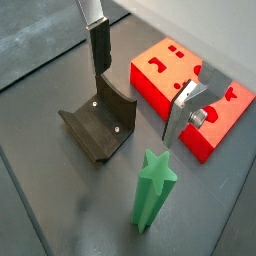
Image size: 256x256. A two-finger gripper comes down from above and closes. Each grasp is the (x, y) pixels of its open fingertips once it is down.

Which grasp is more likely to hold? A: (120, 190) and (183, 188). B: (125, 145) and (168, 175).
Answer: A

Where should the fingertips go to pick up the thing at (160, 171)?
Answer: [[129, 171], [177, 204]]

